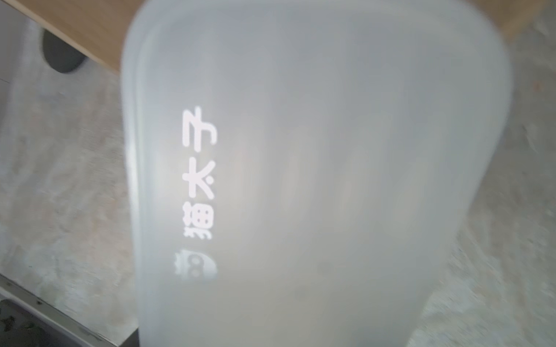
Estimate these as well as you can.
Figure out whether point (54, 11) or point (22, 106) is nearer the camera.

Point (54, 11)

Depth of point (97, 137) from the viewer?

37.8 cm

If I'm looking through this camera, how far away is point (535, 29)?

26.7 cm

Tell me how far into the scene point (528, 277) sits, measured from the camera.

23.4 cm

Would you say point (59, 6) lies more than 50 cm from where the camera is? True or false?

False

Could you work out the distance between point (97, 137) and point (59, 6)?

18.2 cm

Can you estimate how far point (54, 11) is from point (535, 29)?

46.5 cm

